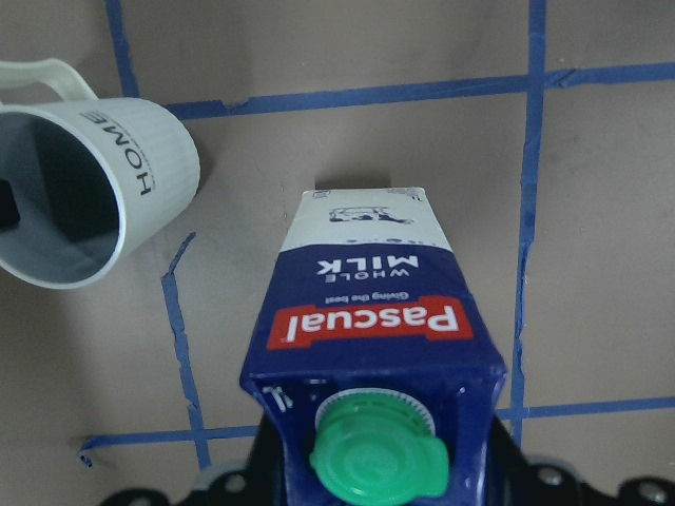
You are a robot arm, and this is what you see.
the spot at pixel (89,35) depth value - 285 mm.
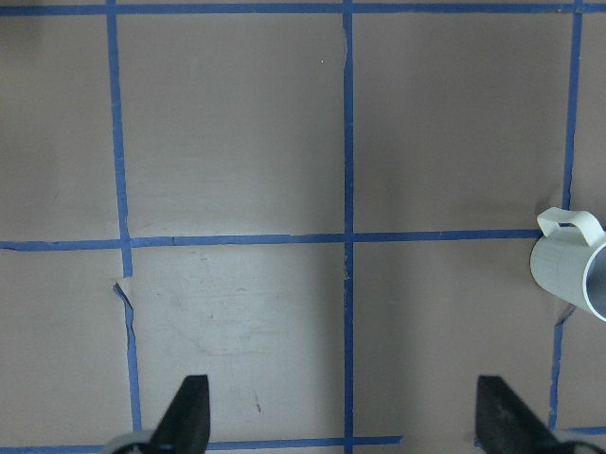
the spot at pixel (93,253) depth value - 469 mm.
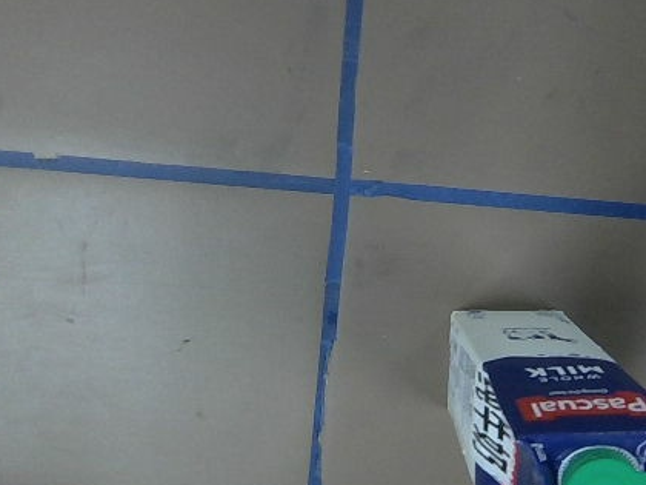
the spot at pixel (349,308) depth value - 467 mm.
